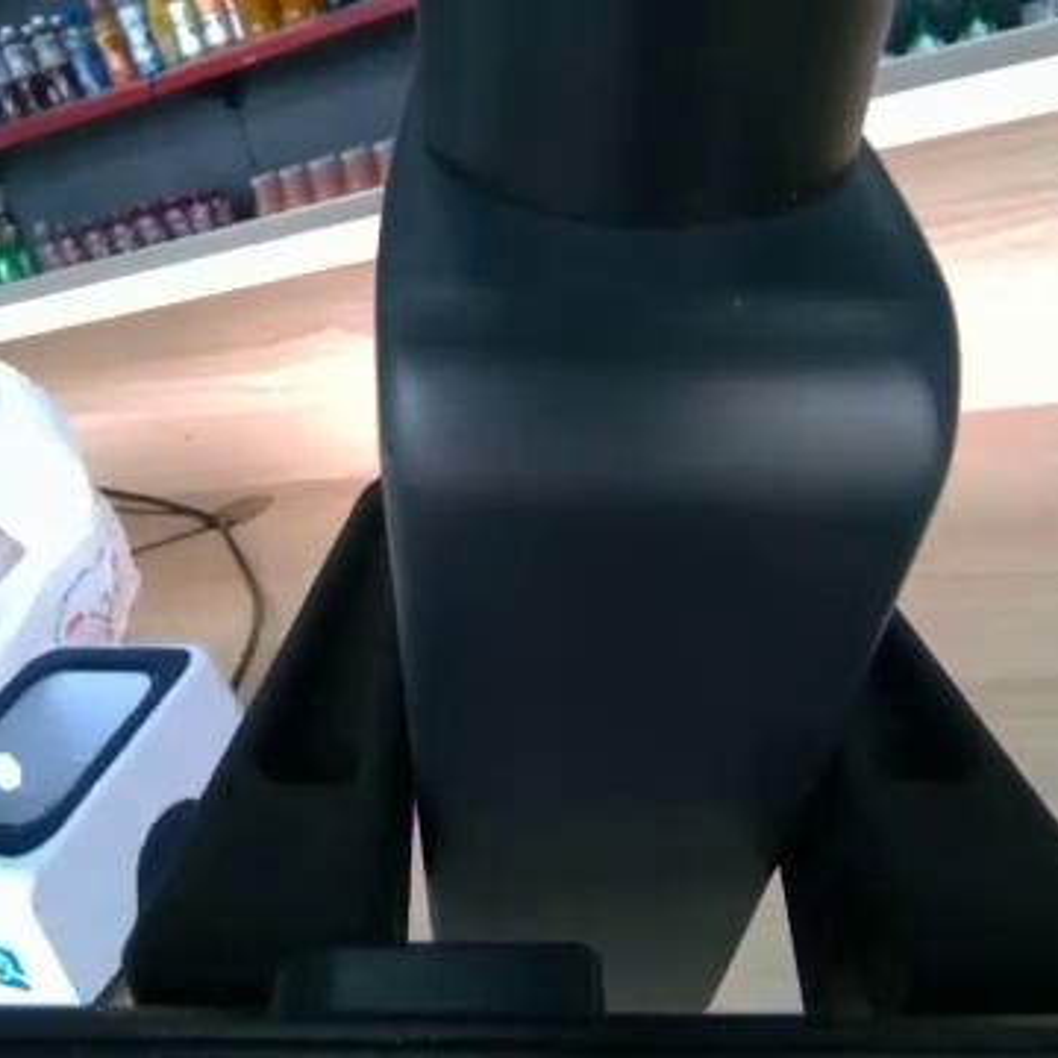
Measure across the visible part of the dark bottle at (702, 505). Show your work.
Physical size ≈ 3.4 cm
Endpoints: (386, 505), (933, 505)
Size in pixels = 933 − 386 = 547 px
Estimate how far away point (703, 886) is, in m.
0.09
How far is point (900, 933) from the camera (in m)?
0.07
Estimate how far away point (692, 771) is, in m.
0.08
